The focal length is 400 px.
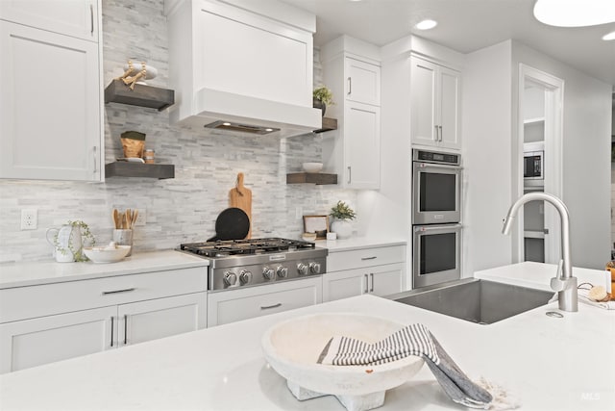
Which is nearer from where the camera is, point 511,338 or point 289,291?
point 511,338

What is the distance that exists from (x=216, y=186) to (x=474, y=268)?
250cm

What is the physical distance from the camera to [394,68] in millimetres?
3604

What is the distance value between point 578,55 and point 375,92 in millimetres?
2142

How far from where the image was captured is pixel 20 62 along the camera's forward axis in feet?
6.65

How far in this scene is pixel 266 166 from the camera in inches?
130

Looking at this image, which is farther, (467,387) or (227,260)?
(227,260)

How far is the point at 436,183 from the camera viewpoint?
142 inches

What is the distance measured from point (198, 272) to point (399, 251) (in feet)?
6.00

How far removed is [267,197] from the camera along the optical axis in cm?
331

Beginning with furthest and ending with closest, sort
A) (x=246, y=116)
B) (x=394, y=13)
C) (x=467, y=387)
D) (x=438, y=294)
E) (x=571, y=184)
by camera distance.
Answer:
(x=571, y=184) → (x=394, y=13) → (x=246, y=116) → (x=438, y=294) → (x=467, y=387)

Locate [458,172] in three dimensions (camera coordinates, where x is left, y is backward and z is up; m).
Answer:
(-1.43, -3.77, 0.31)

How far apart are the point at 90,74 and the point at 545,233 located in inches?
167

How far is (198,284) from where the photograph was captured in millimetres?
2283

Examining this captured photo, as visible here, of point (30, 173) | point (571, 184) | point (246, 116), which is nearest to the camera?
point (30, 173)

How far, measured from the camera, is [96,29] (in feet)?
7.34

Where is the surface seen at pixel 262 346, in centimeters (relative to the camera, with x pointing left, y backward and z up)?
(9, -77, -27)

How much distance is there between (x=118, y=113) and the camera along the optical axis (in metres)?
2.59

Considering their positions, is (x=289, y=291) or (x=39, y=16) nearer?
(x=39, y=16)

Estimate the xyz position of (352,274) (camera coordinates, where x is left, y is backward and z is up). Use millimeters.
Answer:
(-344, -3066, -532)

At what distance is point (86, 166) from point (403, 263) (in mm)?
2511

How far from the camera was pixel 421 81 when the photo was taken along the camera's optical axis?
3.53m

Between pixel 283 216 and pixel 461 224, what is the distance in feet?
5.68
